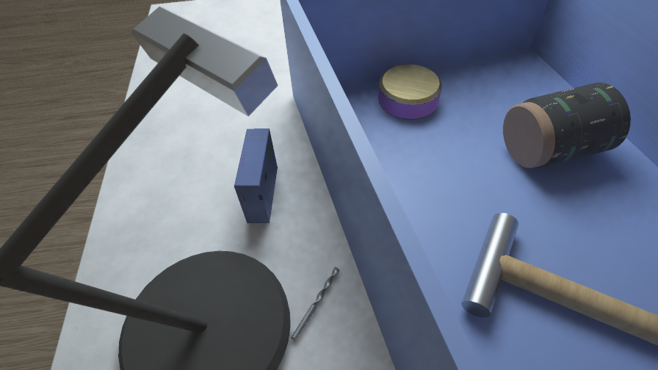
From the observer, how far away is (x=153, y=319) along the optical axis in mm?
311

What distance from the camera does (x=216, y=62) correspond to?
215mm

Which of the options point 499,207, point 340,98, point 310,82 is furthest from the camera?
point 499,207

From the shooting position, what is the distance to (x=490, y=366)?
36.6 centimetres

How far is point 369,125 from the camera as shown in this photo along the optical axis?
0.56 m

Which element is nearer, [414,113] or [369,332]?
[369,332]

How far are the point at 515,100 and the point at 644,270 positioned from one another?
10.61 inches

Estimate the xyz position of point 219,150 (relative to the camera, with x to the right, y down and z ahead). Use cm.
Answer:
(-14.5, -4.6, 54.9)

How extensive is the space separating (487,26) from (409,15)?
0.438 ft

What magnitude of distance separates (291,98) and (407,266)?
0.41 metres

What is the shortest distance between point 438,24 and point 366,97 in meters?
0.14

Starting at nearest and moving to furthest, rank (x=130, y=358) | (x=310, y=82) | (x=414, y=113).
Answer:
1. (x=130, y=358)
2. (x=310, y=82)
3. (x=414, y=113)

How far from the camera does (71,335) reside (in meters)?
0.40

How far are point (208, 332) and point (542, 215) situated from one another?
14.68 inches

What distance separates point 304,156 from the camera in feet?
1.76

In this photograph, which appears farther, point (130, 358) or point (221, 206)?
point (221, 206)

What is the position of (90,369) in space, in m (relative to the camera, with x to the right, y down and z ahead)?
(-0.220, 0.170, 0.380)

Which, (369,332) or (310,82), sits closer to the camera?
(369,332)

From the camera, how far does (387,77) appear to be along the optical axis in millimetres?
571

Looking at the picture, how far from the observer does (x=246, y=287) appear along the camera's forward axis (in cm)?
40.6

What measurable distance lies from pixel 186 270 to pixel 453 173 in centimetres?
32.5

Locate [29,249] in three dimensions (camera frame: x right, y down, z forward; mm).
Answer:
(-148, 32, 204)

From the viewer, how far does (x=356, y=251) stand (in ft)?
1.36
